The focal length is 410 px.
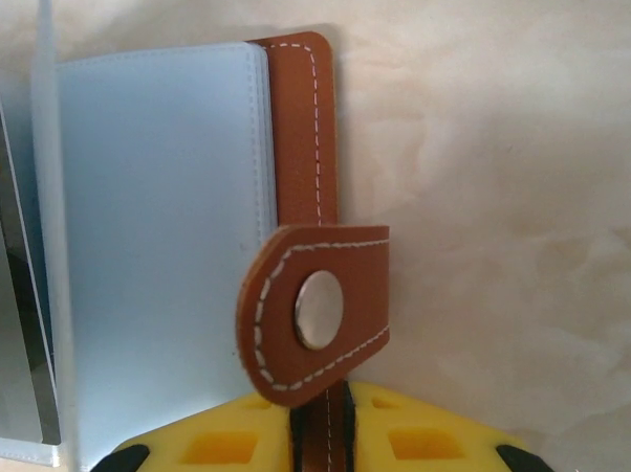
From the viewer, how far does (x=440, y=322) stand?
87 mm

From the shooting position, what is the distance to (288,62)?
8.6 centimetres

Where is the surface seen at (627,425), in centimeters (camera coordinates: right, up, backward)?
(6.1, -3.7, -7.8)

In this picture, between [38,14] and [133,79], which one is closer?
[133,79]

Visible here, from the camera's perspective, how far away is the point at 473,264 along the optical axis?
8.5 centimetres

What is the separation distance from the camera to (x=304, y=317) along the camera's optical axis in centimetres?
5.8

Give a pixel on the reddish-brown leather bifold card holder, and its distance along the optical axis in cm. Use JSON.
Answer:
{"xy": [300, 127], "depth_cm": 8.5}

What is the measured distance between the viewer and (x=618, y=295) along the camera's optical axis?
77 millimetres

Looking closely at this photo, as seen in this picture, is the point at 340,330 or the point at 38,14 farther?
the point at 38,14

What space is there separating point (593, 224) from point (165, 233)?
87 millimetres

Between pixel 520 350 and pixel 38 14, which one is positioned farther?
pixel 38 14

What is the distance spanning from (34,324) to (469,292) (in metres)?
0.100

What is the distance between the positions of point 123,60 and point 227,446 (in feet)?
0.270

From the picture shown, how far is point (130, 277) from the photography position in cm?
9.2

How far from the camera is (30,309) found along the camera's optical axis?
0.097 metres

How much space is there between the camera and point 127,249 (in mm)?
91

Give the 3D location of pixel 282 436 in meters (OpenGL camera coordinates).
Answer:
(-0.006, -0.034, -0.068)

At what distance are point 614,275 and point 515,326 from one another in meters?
0.021
